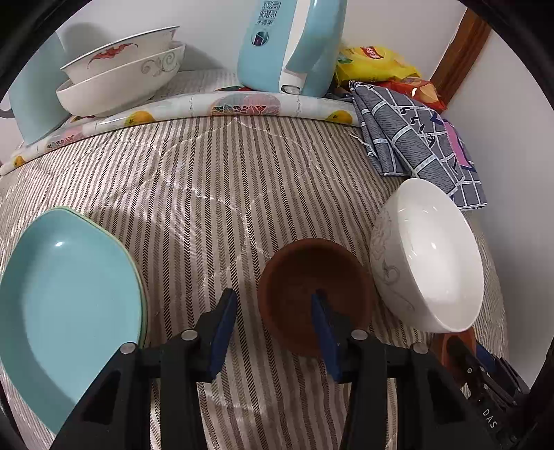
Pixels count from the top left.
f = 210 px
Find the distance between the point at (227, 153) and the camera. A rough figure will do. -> Roughly 19 centimeters.
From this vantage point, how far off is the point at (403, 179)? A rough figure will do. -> Roughly 23 centimeters.
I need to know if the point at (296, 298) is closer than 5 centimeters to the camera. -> No.
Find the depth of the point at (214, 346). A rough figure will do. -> Roughly 7 centimeters.
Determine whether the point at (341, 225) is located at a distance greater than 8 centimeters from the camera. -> Yes.
